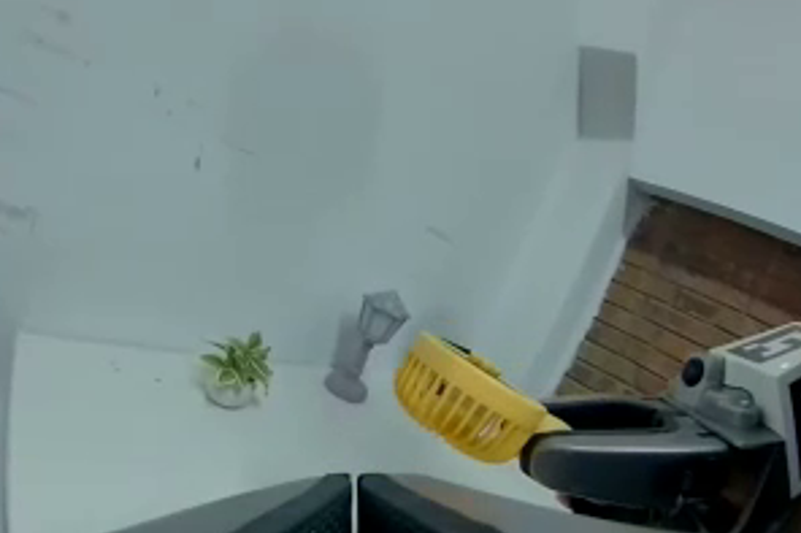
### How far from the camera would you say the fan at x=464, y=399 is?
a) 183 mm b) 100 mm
a

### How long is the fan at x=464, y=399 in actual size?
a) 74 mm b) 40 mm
a

